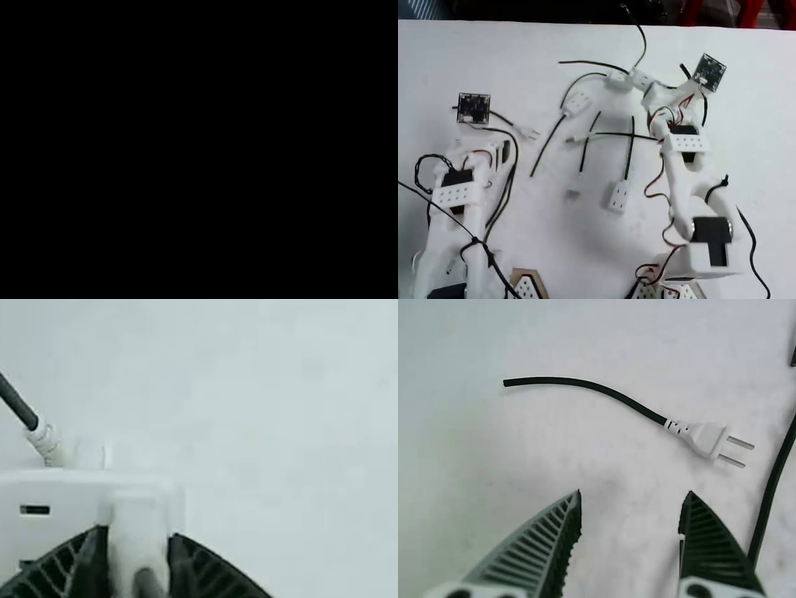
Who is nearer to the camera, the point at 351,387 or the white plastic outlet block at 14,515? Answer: white plastic outlet block at 14,515
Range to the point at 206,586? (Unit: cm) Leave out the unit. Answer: 11.7
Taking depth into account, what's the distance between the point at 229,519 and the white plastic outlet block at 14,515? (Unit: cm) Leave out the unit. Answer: 8.8
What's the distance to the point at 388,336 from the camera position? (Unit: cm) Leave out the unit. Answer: 22.8
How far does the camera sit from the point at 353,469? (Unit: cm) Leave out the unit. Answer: 20.9
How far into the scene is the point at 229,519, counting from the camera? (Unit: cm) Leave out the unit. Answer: 21.6
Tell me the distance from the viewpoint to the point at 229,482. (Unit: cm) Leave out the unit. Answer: 22.3
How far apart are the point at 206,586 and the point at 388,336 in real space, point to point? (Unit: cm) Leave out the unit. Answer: 14.6
